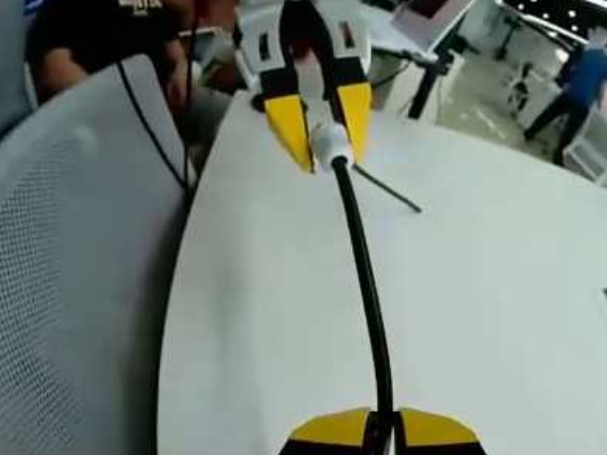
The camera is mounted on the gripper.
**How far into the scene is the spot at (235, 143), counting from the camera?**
45.1 cm

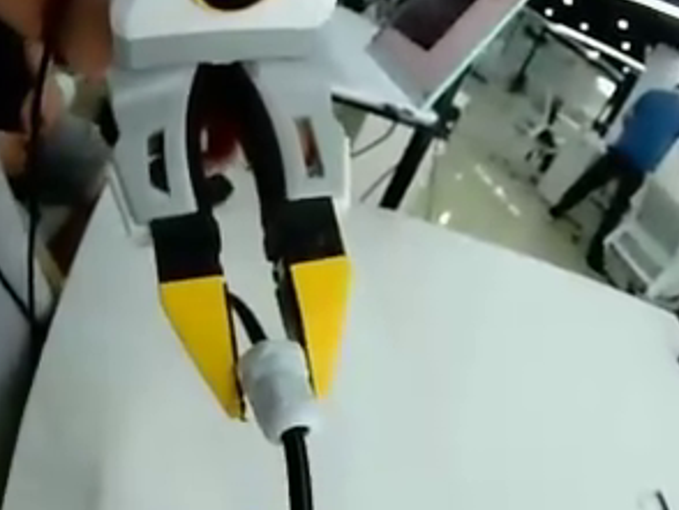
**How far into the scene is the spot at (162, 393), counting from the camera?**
30.1 cm

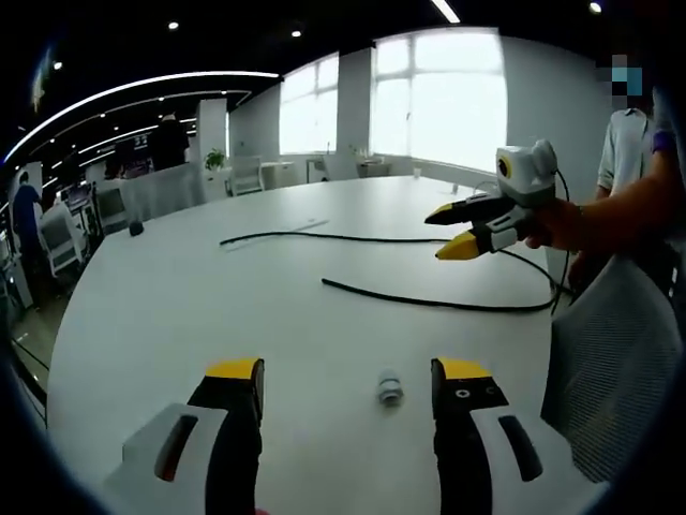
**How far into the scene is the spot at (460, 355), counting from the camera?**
22.0 cm

